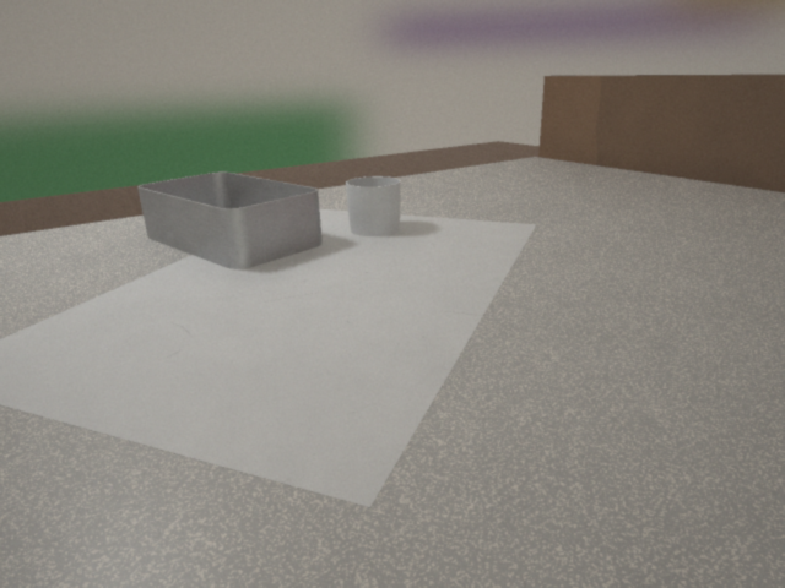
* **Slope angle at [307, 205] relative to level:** 90 degrees
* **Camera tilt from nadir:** 68 degrees
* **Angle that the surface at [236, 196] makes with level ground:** 90 degrees
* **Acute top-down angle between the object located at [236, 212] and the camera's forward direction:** 47 degrees
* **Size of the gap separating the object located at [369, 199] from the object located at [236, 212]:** 37 millimetres
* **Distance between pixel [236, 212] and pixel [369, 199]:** 138 millimetres
